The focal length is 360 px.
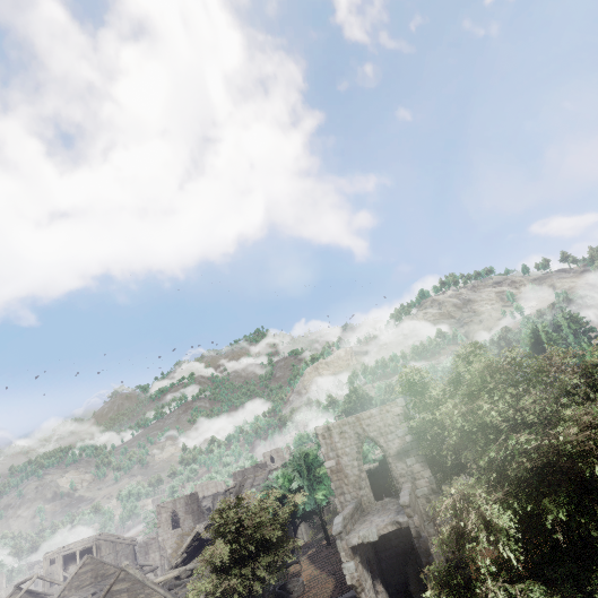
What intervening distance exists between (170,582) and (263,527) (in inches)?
775

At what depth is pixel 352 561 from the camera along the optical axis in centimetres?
1585

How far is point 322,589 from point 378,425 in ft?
38.1

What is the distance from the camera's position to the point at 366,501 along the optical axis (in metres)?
21.5

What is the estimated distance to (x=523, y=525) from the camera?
912 centimetres

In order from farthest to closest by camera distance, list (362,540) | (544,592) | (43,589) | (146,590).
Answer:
(43,589), (146,590), (362,540), (544,592)

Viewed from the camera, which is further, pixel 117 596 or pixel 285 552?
pixel 117 596

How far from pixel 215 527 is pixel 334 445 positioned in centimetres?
863

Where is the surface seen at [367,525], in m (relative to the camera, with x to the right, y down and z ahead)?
(3.43, 11.15, 17.45)

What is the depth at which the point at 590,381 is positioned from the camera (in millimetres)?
11074

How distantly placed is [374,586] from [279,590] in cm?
972

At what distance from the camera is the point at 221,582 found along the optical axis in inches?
819

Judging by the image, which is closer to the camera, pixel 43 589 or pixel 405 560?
pixel 405 560

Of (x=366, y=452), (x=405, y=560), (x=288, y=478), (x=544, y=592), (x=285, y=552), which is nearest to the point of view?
(x=544, y=592)

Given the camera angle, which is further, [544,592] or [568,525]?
[568,525]

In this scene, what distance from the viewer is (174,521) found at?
6181 cm

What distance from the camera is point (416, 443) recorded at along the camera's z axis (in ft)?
70.5

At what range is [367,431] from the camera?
893 inches

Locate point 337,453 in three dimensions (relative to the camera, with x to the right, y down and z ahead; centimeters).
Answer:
(253, 998, 2285)

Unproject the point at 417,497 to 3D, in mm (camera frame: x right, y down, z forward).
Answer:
(6999, 11733, 20684)

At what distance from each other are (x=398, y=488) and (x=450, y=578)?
40.7ft

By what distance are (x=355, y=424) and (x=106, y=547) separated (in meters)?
63.3

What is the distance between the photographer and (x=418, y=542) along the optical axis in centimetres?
1606
